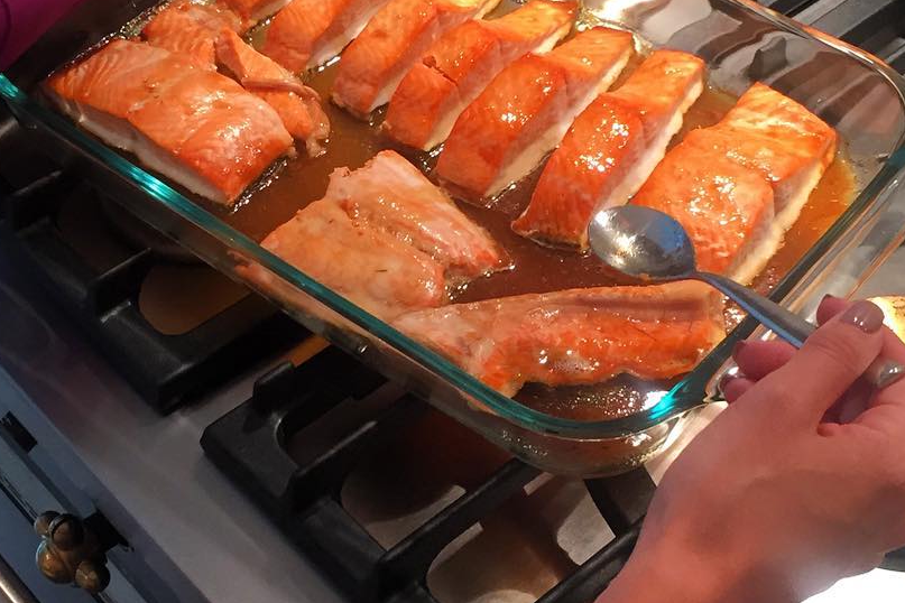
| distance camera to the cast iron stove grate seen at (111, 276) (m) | 0.79 |
